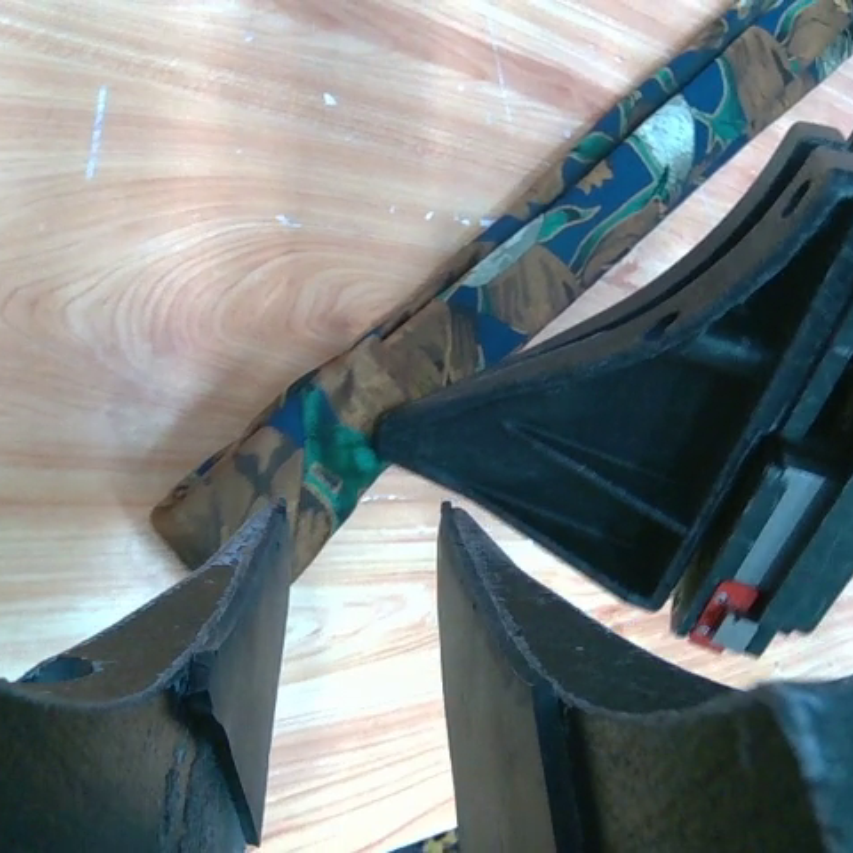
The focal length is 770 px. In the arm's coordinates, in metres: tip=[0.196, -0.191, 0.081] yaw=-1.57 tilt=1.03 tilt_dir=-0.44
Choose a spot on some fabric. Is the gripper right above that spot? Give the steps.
Fabric: at (302, 461)
Going straight down, the gripper lands at: (207, 494)
Offset right in the picture ≈ 0.016 m
Offset up in the picture ≈ 0.010 m
Picture right, in the arm's axes = (cos(yaw), sin(yaw)) = (cos(-1.57), sin(-1.57)) = (0.001, -1.000)
Picture up, in the arm's axes = (-sin(yaw), cos(yaw)) = (1.000, 0.001)
Move = offset right × picture right + offset up × picture up = 0.016 × (0.001, -1.000) + 0.010 × (1.000, 0.001) = (0.010, -0.016) m
New position = tip + move = (0.196, -0.191) + (0.010, -0.016) = (0.206, -0.207) m
Distance to move = √(0.010² + (-0.016)²) = 0.019 m
Lined up (within 0.02 m)? 0.019 < 0.02, so yes
